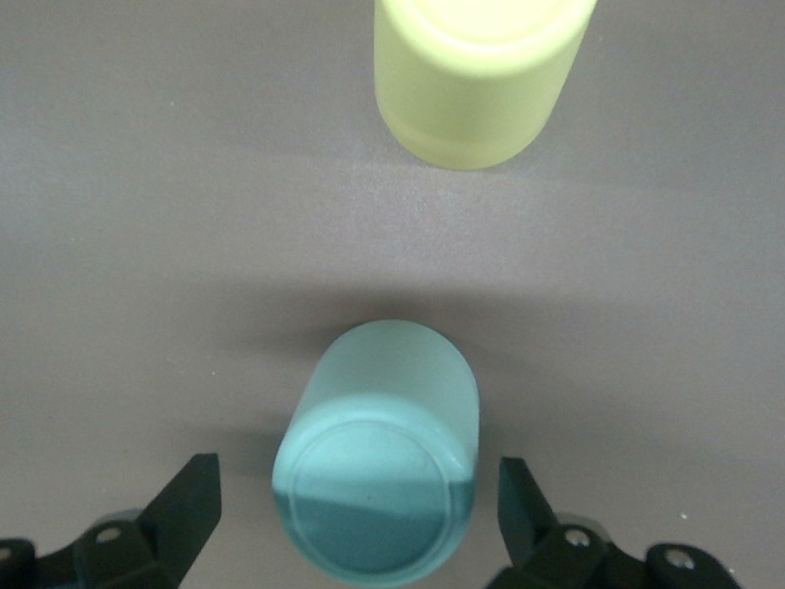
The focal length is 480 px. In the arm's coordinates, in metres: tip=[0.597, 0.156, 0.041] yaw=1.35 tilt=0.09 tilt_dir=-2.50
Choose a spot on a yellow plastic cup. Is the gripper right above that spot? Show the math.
Yellow plastic cup: pixel (470, 73)
Spot straight below the gripper: (364, 469)
Error right in the image ~ 0.034 m
Error up in the image ~ 0.118 m
Image right, in the arm's axes = (cos(yaw), sin(yaw)) = (cos(1.35), sin(1.35)) = (0.219, 0.976)
Image up, in the arm's axes = (-sin(yaw), cos(yaw)) = (-0.976, 0.219)
Move = error right * image right + error up * image up = 0.034 * (0.219, 0.976) + 0.118 * (-0.976, 0.219) = (-0.108, 0.059) m
Target = tip + move = (0.597, 0.156) + (-0.108, 0.059) = (0.489, 0.215) m
Distance to move = sqrt((-0.108)**2 + 0.059**2) = 0.123 m
Lined up (within 0.02 m)? 0.123 >= 0.02, so no
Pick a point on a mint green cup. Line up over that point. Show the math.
Mint green cup: pixel (377, 457)
Spot straight below the gripper: (364, 469)
Error right in the image ~ 0.009 m
Error up in the image ~ 0.019 m
Image right, in the arm's axes = (cos(yaw), sin(yaw)) = (cos(1.35), sin(1.35)) = (0.219, 0.976)
Image up, in the arm's axes = (-sin(yaw), cos(yaw)) = (-0.976, 0.219)
Move = error right * image right + error up * image up = 0.009 * (0.219, 0.976) + 0.019 * (-0.976, 0.219) = (-0.017, 0.013) m
Target = tip + move = (0.597, 0.156) + (-0.017, 0.013) = (0.580, 0.169) m
Distance to move = sqrt((-0.017)**2 + 0.013**2) = 0.021 m
Lined up before moving (within 0.02 m)? 0.021 >= 0.02, so no
